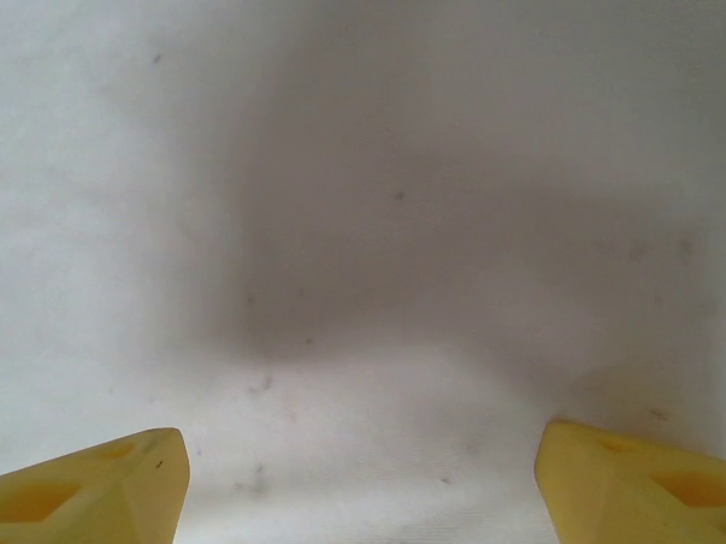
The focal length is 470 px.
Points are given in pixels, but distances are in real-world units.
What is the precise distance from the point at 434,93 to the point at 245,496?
103mm

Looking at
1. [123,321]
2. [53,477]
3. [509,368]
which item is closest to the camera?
[53,477]

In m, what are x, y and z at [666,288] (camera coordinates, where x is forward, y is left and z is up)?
(0.084, -0.054, -0.003)

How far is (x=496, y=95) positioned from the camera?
8.9cm

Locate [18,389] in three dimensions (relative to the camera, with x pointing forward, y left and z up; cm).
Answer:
(13.6, 10.1, -3.5)

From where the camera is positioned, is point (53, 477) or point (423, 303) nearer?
point (53, 477)

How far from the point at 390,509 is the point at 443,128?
3.26 inches

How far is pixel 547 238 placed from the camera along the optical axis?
8.9 cm

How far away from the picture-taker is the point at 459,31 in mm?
89

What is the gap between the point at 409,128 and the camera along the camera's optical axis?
94mm

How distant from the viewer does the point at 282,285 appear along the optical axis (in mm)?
107

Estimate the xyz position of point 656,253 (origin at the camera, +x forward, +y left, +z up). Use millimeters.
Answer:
(83, -53, 3)

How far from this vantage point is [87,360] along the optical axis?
12.7cm

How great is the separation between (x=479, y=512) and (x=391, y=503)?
19mm

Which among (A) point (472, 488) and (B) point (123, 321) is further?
(B) point (123, 321)

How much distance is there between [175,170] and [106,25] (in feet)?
0.132

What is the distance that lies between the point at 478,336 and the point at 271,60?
0.241 ft

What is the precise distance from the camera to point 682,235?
0.269ft

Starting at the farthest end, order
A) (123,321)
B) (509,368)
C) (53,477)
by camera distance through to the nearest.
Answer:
(123,321) > (509,368) > (53,477)

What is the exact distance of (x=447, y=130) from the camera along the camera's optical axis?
9.2 cm

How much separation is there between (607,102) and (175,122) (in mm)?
93

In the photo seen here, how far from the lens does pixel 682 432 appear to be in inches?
3.36

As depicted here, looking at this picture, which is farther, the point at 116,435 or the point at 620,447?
the point at 116,435
